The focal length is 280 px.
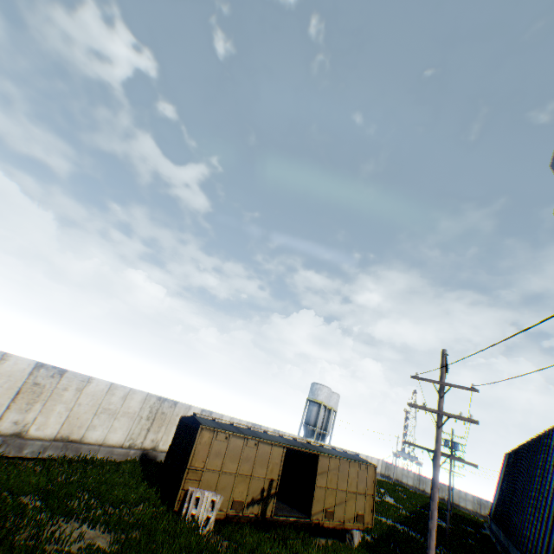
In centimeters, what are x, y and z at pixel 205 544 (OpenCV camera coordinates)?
(-259, 972, 1005)

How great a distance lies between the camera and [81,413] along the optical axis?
45.0 feet

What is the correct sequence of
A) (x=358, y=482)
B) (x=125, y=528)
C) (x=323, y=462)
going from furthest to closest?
1. (x=358, y=482)
2. (x=323, y=462)
3. (x=125, y=528)

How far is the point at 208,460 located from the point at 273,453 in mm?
3604

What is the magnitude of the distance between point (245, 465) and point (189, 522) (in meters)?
3.21

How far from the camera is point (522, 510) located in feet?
78.9

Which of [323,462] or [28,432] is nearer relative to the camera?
[28,432]

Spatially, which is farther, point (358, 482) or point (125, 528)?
point (358, 482)

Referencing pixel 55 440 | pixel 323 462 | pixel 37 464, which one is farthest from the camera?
pixel 323 462

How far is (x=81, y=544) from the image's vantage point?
8.18m

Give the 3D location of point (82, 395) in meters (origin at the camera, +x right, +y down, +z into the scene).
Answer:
(-9.64, 5.86, 13.73)

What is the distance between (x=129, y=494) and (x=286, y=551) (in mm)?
6890

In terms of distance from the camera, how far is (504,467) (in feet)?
137

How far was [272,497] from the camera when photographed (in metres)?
14.0

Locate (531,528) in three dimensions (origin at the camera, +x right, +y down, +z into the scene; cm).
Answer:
(1892, 1872, 2062)

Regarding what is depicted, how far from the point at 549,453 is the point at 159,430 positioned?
2953 cm

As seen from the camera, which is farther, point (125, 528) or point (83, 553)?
point (125, 528)

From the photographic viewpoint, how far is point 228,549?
36.1 feet

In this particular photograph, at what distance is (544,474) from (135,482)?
2835cm

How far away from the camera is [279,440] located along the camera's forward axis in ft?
51.0

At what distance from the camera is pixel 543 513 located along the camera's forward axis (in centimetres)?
1894

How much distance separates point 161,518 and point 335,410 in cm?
5264

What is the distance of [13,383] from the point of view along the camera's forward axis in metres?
11.6
